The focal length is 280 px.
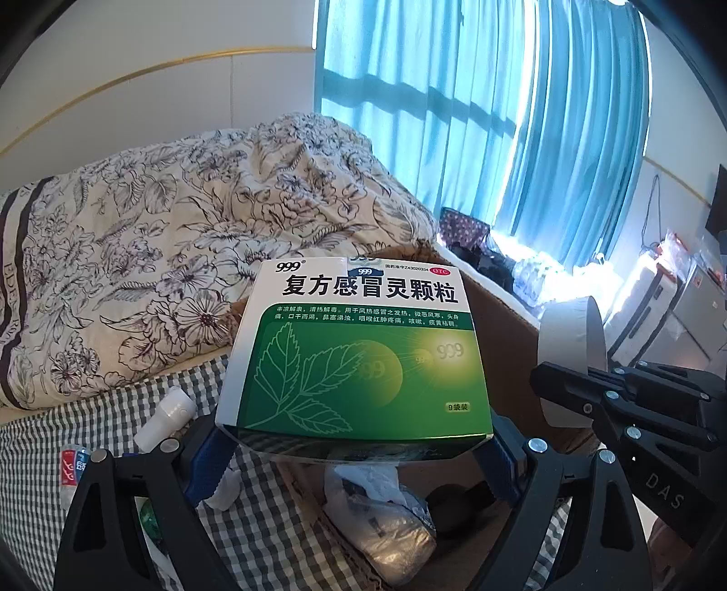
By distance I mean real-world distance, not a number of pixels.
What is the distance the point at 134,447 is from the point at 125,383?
101 mm

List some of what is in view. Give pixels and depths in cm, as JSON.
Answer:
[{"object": "checked cloth", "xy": [255, 509], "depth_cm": 22.4}, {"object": "green-and-white medicine box", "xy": [359, 346], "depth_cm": 9.3}, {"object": "white bottle", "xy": [166, 421], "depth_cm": 26.3}, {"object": "wrapped packet", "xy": [386, 523], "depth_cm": 12.3}]

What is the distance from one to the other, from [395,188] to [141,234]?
1.721 feet

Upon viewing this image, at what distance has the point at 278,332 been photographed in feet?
0.32

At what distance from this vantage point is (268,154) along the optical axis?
0.49 metres

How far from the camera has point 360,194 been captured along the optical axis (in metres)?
0.45

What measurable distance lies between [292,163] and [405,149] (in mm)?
1053

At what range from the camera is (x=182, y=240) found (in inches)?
16.41

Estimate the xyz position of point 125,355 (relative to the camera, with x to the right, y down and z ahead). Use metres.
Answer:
(-0.323, 0.062, 0.298)

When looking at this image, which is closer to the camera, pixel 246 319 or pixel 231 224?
pixel 246 319

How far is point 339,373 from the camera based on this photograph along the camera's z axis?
87 millimetres

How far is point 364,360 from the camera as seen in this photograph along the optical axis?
0.09m

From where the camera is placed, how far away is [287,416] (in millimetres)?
78

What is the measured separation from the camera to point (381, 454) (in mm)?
85

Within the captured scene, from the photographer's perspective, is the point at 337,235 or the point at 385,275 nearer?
the point at 385,275

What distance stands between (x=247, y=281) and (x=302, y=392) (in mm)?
334

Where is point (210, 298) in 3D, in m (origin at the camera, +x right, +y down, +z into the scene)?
(-0.199, -0.019, 0.358)

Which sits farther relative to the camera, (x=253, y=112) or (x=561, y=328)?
(x=253, y=112)
